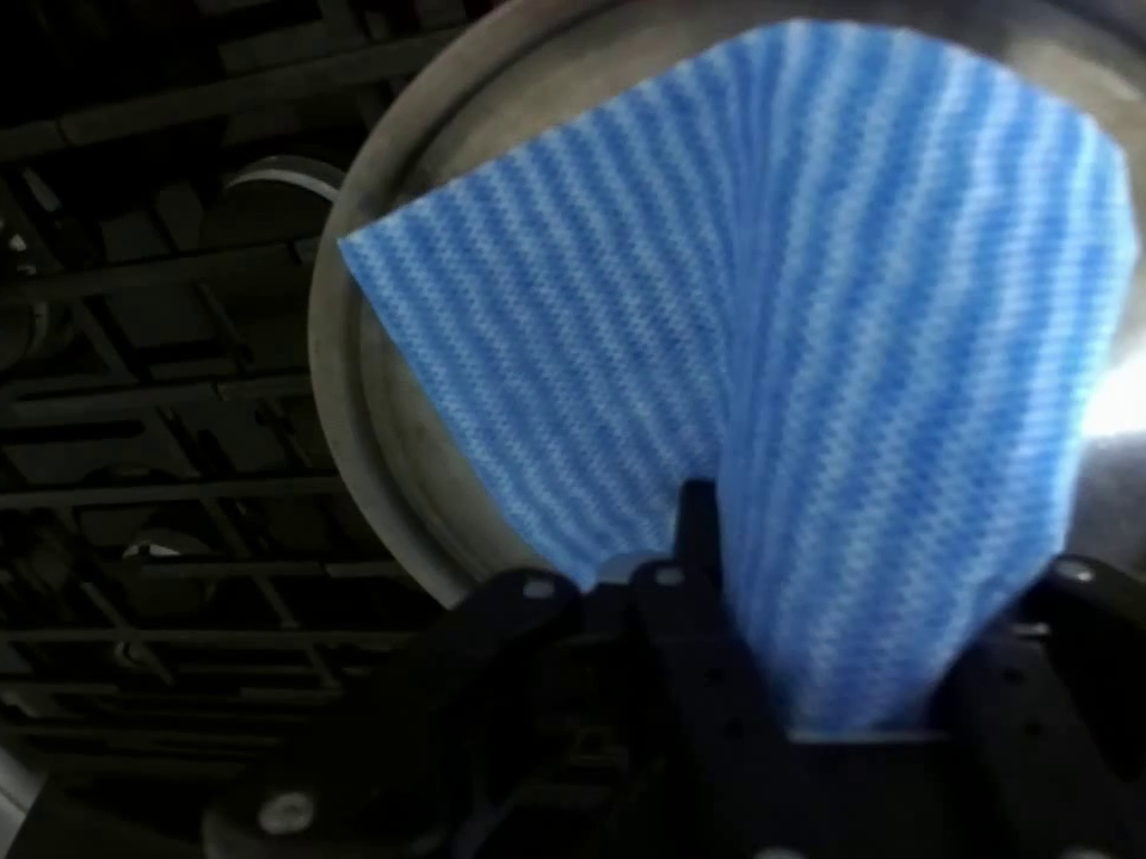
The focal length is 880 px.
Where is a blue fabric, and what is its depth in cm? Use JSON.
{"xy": [811, 347], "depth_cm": 12.0}
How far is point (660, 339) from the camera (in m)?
0.155
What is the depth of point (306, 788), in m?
0.086
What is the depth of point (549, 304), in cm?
15.5
